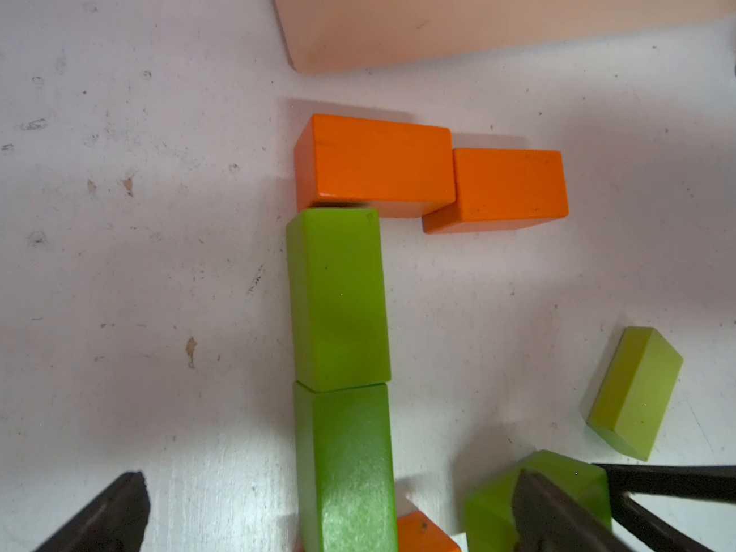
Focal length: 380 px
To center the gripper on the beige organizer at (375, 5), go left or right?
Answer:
right
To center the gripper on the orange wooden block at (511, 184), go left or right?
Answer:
right
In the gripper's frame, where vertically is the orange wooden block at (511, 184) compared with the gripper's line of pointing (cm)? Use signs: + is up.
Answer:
4.9
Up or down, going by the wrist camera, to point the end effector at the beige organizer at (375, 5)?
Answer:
up
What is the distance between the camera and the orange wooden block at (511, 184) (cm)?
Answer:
15.9
